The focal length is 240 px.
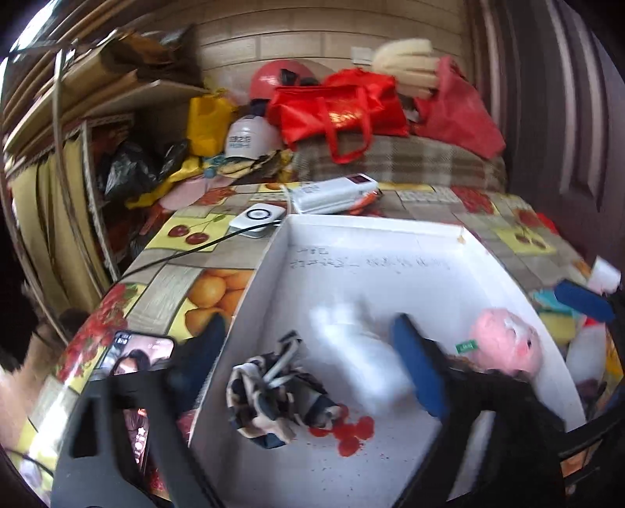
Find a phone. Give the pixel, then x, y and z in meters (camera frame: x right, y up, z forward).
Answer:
[136, 359], at (-0.140, -0.084, 0.146)

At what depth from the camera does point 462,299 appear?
21.7 centimetres

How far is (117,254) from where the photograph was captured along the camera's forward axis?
761 millimetres

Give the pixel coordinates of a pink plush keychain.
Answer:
(508, 344)

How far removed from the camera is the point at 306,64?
2.191 ft

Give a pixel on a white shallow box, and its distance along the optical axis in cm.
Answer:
[390,250], 29.6 cm

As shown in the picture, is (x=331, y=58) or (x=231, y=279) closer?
(x=231, y=279)

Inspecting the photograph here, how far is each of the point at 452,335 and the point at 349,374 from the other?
0.103m

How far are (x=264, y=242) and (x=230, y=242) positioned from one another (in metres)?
0.050

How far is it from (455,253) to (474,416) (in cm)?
29.0

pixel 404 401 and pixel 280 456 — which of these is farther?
pixel 404 401

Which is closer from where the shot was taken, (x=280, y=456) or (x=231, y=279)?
(x=280, y=456)

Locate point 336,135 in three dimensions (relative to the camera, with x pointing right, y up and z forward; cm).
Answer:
(7.6, 33.1, 59.9)

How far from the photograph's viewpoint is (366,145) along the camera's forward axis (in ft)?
1.888

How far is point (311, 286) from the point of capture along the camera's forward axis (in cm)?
24.2

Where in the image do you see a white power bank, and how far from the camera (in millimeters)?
[332, 192], 392 millimeters

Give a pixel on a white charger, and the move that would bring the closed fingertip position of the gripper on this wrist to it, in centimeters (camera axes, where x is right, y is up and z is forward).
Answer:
(257, 218), offset (-7.8, 9.2, 23.3)

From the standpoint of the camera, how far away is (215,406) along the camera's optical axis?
106 mm

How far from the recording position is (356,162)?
656 mm

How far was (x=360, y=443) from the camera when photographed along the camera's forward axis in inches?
4.33

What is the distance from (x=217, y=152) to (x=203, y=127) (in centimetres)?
11.0

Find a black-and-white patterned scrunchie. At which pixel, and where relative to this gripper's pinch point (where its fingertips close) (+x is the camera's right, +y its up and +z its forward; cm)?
(273, 398), offset (-1.8, -4.0, -2.0)

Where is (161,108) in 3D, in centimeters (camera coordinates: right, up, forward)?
(-63.6, 63.8, 74.8)
